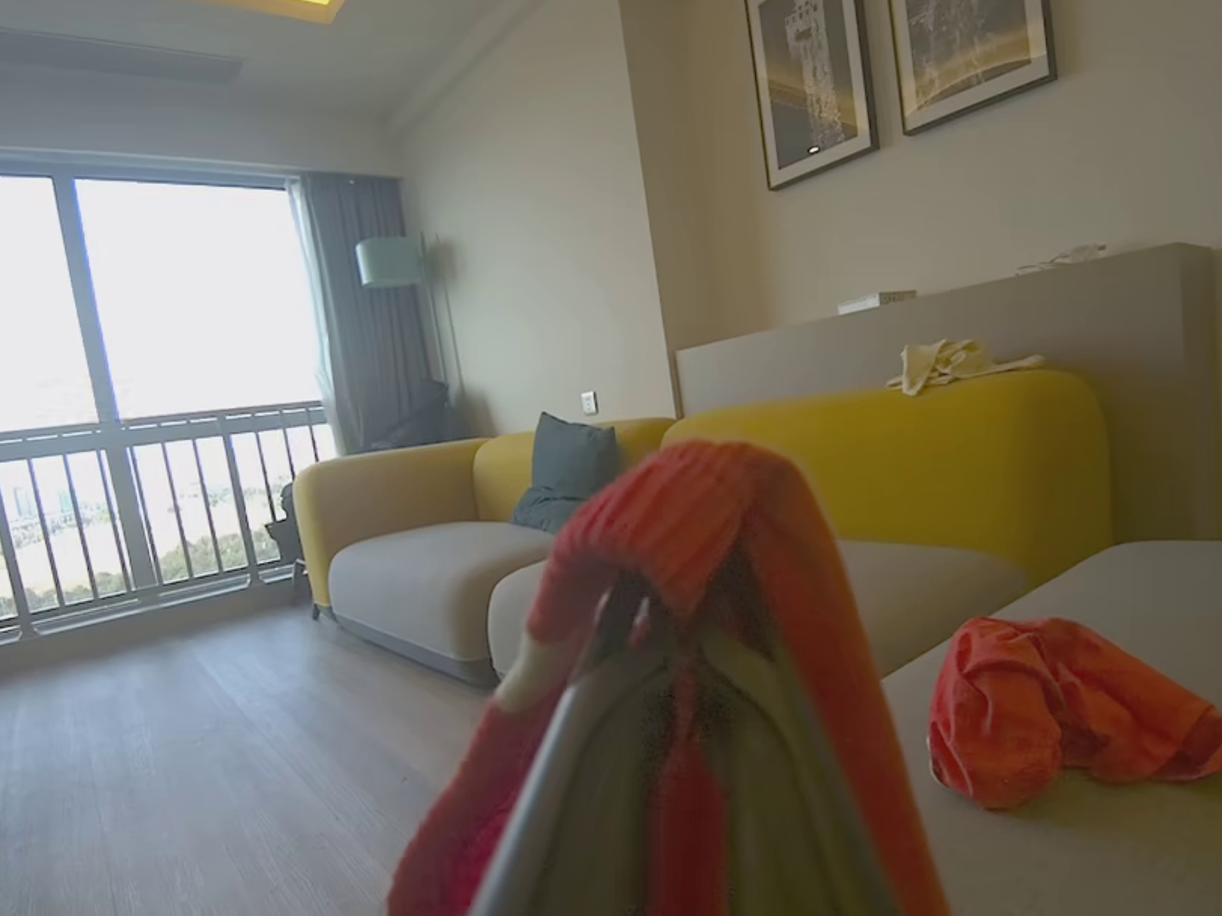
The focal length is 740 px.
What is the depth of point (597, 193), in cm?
258.2
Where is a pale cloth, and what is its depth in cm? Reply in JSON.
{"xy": [942, 360], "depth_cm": 153.7}
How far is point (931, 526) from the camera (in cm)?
143.8
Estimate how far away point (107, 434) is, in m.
2.889
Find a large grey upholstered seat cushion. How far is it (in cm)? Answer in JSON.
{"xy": [922, 586], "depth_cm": 116.4}
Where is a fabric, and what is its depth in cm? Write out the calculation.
Pixel: (1049, 699)
Endpoints: (929, 723), (1177, 685)
Size in pixels = sqrt((1177 - 929)^2 + (723 - 685)^2) = 251 px
Real size: about 18.6 cm
Distance = focal length * real size / size in pixels = 740 * 18.6 / 251 = 54.8 cm
